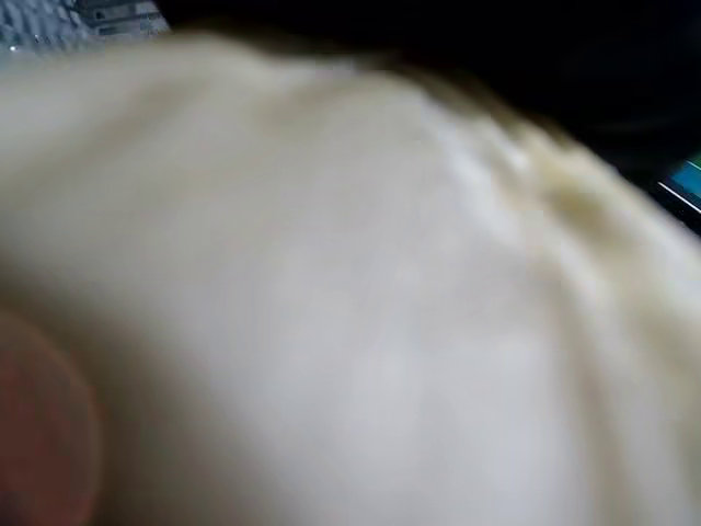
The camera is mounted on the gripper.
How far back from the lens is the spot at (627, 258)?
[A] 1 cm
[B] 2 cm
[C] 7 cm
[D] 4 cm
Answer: C
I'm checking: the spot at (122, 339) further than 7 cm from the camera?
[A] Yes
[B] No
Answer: B
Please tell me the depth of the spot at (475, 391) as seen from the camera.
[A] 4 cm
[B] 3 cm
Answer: A
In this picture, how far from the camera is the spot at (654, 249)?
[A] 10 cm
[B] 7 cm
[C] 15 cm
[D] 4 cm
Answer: B
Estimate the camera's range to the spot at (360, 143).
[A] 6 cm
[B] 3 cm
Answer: A
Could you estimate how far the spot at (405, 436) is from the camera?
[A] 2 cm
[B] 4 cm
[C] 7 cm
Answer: B
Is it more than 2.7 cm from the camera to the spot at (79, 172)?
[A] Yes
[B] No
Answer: A
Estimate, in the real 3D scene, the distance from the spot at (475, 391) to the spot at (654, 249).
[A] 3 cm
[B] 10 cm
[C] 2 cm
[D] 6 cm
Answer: D
